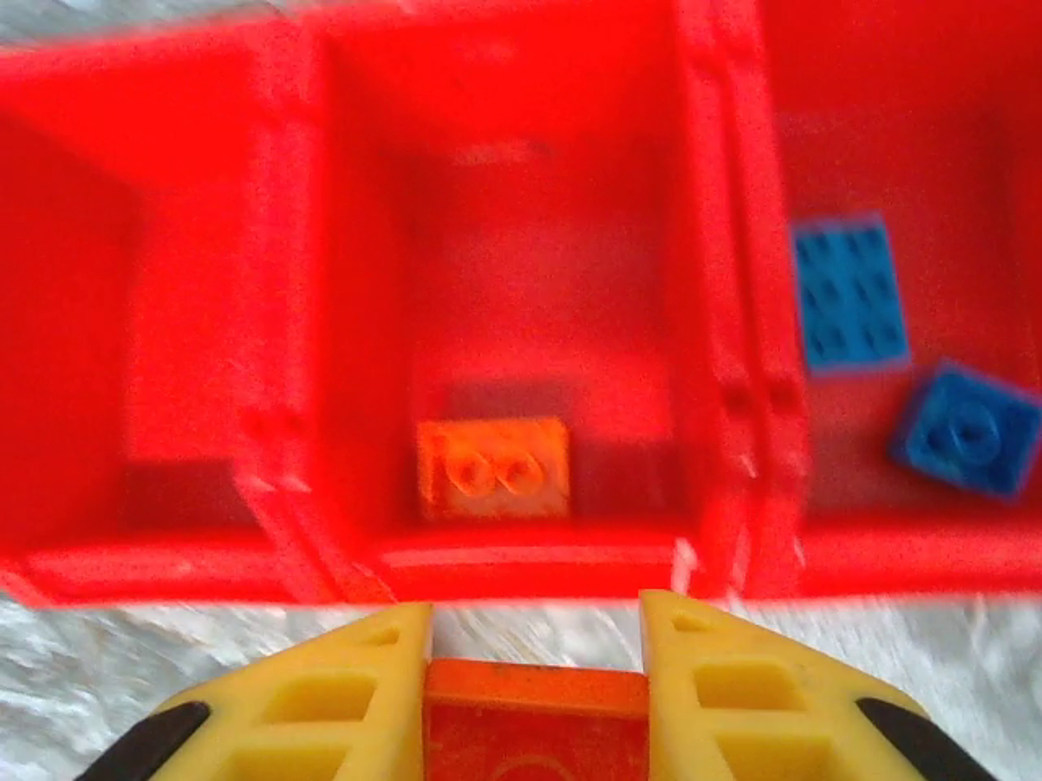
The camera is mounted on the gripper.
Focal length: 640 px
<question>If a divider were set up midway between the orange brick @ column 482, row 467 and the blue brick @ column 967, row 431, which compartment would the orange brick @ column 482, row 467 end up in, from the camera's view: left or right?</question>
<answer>left</answer>
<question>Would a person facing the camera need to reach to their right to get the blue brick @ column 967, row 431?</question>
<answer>no</answer>
